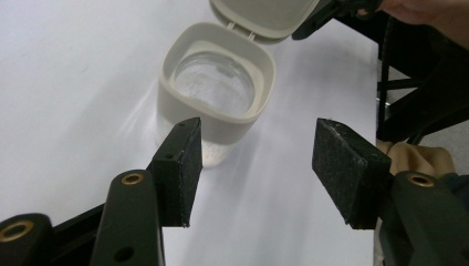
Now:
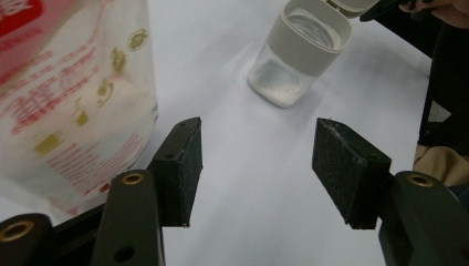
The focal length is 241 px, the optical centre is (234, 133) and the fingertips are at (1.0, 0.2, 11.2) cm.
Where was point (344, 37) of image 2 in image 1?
[267, 72]
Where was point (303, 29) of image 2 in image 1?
[213, 63]
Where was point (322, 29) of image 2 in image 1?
[236, 64]
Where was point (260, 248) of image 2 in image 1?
out of view
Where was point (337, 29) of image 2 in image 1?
[256, 62]
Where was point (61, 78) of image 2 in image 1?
out of view
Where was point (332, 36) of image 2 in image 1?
[251, 73]
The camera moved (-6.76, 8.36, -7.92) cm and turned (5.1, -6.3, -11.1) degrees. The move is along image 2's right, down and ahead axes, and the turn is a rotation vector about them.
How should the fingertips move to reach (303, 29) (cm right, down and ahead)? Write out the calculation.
In image 1: (213, 63)
Lens distortion: small
With the camera's turn undone = (213, 63) rotated by (-5.1, 6.3, 11.1) degrees = (251, 86)
Shift in y = 86 - 29 = 57 px
Pixels from centre = 86 - 133 = -47 px
Depth = (focal length * move down - pixels from centre * move ahead) / shift = (241 * 8.36 - (-47) * (-7.92)) / 57 = (2014.76 - 372.24) / 57 = 1642.52 / 57 = 28.8 cm
Right of the camera = (x - centre x) * depth / focal length = (303 - 234) * 28.8 / 241 = 8.2 cm
Down from the camera = (y - centre y) * depth / focal length = (29 - 133) * 28.8 / 241 = -12.4 cm
Offset = (right, down, depth) - fingertips = (8.2, -12.4, 28.8) - (1.0, 0.2, 11.2) = (7.2, -12.6, 17.6) cm
Would the fingertips close on that exact spot? no
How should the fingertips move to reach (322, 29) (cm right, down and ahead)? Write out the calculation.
In image 1: (236, 64)
Lens distortion: small
With the camera's turn undone = (236, 64) rotated by (-5.1, 6.3, 11.1) degrees = (273, 90)
Shift in y = 90 - 29 = 61 px
Pixels from centre = 90 - 133 = -43 px
Depth = (focal length * move down - pixels from centre * move ahead) / shift = (241 * 8.36 - (-43) * (-7.92)) / 61 = (2014.76 - 340.56) / 61 = 1674.2 / 61 = 27.4 cm
Right of the camera = (x - centre x) * depth / focal length = (322 - 234) * 27.4 / 241 = 10.0 cm
Down from the camera = (y - centre y) * depth / focal length = (29 - 133) * 27.4 / 241 = -11.8 cm
Offset = (right, down, depth) - fingertips = (10.0, -11.8, 27.4) - (1.0, 0.2, 11.2) = (9.0, -12.0, 16.2) cm
Would the fingertips close on that exact spot? no
